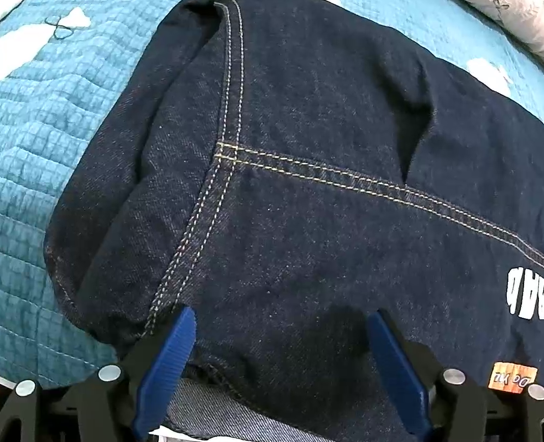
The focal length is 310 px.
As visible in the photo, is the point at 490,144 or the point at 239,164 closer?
the point at 239,164

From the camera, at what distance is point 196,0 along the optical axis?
0.542 feet

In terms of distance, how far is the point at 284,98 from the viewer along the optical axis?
0.470ft

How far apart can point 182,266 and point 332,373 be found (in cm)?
7.2

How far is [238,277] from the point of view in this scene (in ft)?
0.382

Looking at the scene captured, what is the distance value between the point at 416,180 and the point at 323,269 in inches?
2.87

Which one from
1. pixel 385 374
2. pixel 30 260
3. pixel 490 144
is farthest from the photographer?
pixel 490 144

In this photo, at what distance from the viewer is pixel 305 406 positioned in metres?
0.109

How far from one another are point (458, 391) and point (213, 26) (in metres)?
0.206

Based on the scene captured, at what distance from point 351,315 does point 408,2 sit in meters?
0.369

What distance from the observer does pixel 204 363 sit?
0.356ft

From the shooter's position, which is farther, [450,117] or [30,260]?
[450,117]

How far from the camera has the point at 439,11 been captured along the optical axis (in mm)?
302

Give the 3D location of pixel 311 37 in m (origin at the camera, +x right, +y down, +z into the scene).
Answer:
(0.022, -0.107, 0.159)

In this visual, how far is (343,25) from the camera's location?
0.546 feet

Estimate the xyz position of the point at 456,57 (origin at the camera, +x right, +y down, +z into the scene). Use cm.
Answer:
(20.5, -18.8, 27.3)

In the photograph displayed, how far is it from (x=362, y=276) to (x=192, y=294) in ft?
0.228

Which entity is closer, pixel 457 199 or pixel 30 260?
pixel 30 260

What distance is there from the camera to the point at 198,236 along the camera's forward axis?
0.377ft

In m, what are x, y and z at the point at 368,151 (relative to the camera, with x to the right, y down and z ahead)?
(0.047, -0.035, 0.147)

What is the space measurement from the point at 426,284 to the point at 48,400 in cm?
15.7

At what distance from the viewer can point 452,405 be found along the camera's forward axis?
59 millimetres

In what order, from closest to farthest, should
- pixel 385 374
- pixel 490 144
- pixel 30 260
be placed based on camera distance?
pixel 385 374 → pixel 30 260 → pixel 490 144
